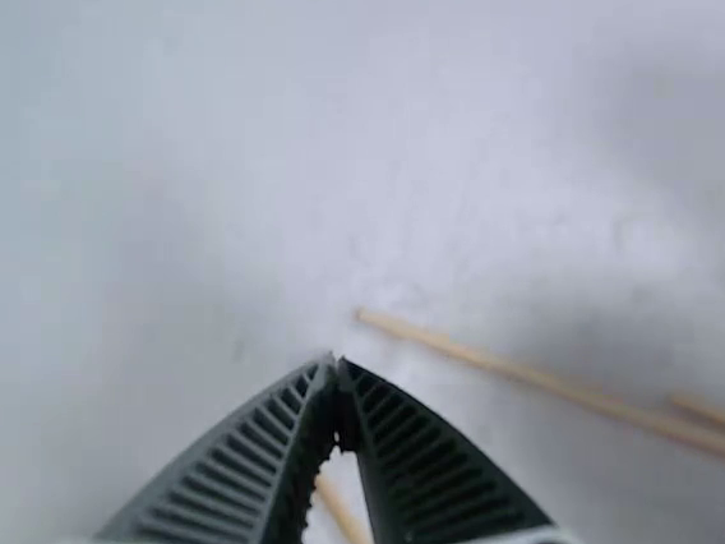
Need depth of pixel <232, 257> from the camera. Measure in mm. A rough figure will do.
243 mm, roughly.
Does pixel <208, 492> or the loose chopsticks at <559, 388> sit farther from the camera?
I'd go with the loose chopsticks at <559, 388>.
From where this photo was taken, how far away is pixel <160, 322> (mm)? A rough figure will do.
It's 234 mm away.
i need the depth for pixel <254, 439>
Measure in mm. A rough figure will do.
103 mm, roughly.
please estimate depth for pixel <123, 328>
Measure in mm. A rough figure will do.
About 234 mm from the camera.
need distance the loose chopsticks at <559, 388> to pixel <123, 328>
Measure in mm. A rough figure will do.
Looks like 170 mm.
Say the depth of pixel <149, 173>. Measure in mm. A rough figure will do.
Its depth is about 267 mm.
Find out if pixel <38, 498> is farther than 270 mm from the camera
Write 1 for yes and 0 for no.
0
